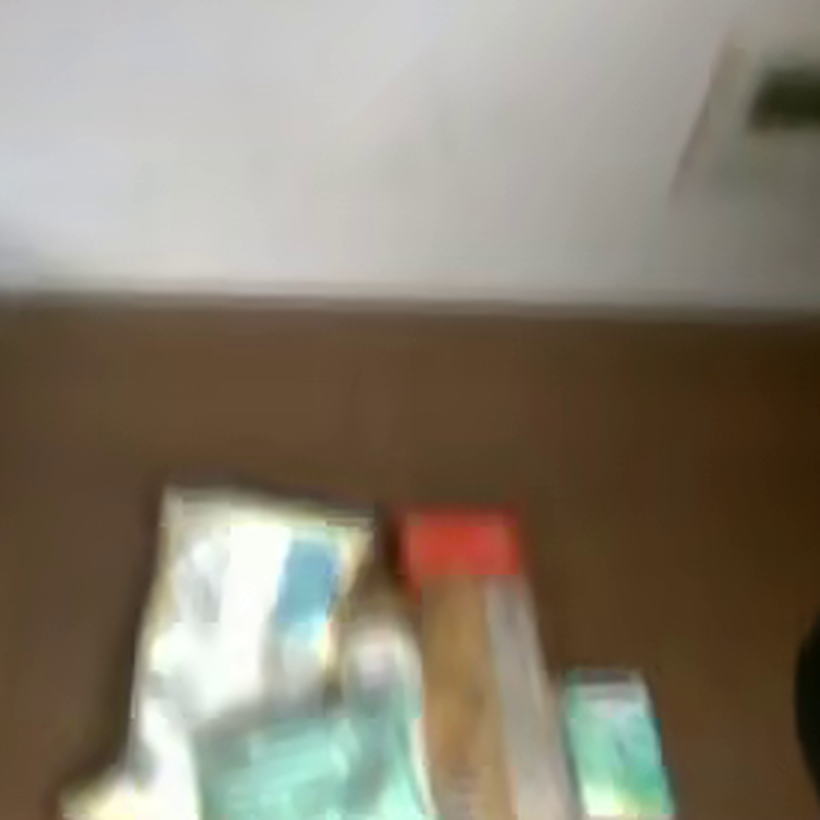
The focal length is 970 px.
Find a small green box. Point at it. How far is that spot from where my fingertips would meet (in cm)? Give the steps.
Where the fingertips would meet: at (315, 652), depth ≈ 9.5 cm
Small green box: at (612, 749), depth ≈ 53.6 cm
Ahead = object depth − fingertip depth = 53.6 − 9.5 = 44.1 cm
Right of the fingertips ≈ 16.3 cm
Down from the fingertips ≈ 21.7 cm
Straight-line distance = √(ahead² + right² + down²) = √(44.1² + 16.3² + 21.7²) = 51.8 cm
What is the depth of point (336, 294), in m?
0.824
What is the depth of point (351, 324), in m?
0.819
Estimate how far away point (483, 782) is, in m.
0.516
